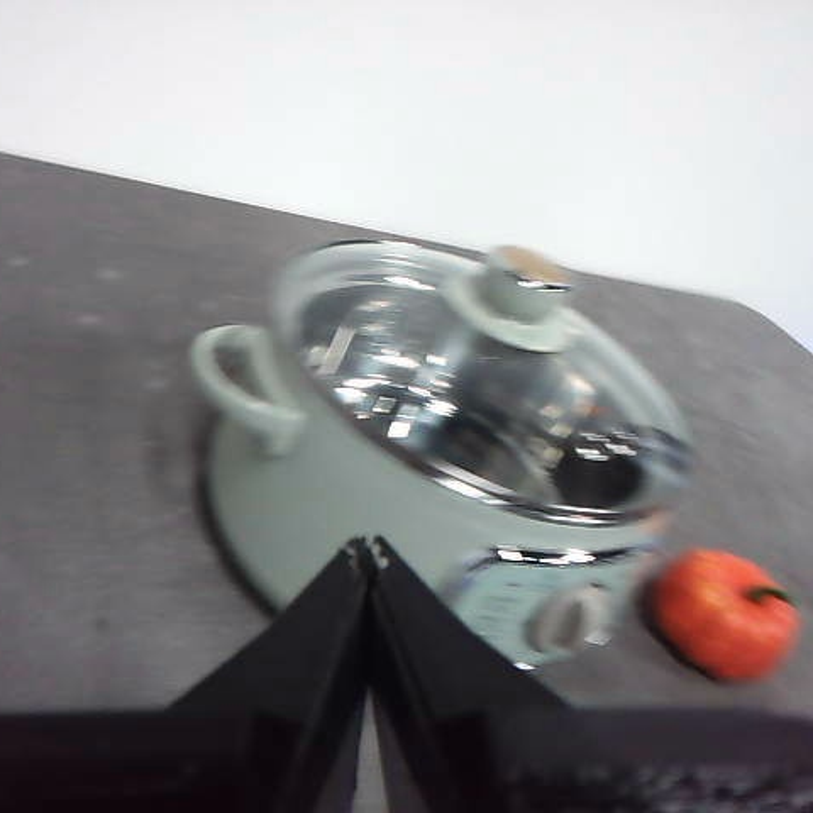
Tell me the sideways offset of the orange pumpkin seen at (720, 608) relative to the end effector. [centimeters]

21.2 centimeters right

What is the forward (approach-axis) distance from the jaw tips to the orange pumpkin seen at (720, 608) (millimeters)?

about 276 millimeters

